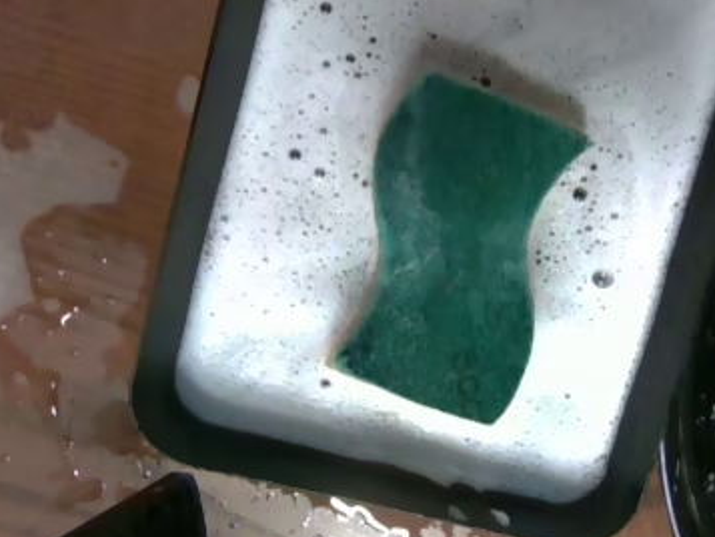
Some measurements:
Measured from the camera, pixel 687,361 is 248 mm away.
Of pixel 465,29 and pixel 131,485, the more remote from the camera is pixel 131,485.
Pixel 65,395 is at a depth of 280 mm.
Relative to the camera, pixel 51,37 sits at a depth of 264 mm.
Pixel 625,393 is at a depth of 252 mm.
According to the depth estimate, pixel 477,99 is 233 mm from the camera.
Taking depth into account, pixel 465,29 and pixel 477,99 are 31 mm apart.
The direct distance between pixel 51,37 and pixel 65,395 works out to 138 mm.
